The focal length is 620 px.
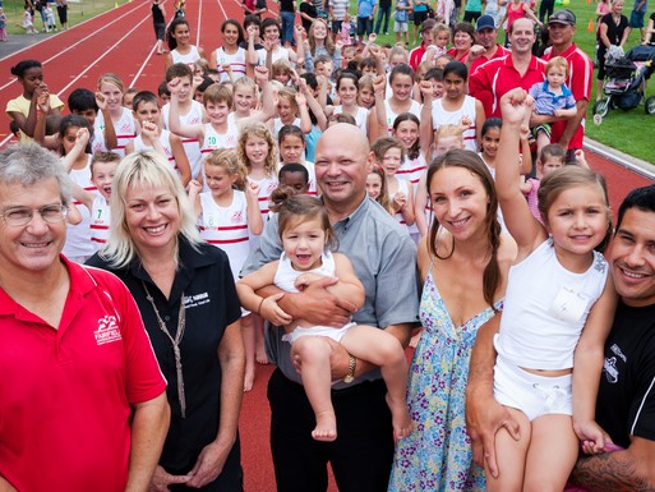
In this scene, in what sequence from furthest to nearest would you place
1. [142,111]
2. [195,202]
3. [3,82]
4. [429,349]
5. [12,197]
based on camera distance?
[3,82] > [142,111] > [195,202] > [429,349] > [12,197]

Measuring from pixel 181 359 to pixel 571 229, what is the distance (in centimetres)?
174

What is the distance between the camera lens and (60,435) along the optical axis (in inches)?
86.0

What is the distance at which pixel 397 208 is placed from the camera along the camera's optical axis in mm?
5613

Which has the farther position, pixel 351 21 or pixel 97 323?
pixel 351 21

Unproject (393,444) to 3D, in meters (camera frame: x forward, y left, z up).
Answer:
(3.14, -0.34, -1.00)

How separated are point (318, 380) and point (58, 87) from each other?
19847 millimetres

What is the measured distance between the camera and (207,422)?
9.26ft

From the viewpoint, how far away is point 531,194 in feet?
18.9

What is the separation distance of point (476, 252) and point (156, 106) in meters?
4.93

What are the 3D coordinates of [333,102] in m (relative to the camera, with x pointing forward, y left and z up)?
(9.84, -0.10, 2.27)

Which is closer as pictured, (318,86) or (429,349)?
(429,349)

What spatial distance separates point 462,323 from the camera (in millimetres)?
2843

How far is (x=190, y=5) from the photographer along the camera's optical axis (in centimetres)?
4333

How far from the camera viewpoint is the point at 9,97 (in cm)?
1836

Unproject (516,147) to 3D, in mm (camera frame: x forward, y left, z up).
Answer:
(2778, -845, 440)

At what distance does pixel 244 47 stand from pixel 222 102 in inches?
171

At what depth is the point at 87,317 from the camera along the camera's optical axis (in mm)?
2263

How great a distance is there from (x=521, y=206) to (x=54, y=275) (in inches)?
76.5

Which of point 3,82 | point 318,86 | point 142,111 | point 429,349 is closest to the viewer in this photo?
point 429,349

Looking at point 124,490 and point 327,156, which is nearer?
point 124,490

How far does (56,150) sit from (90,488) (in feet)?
16.1

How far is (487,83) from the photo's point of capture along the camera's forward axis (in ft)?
23.0
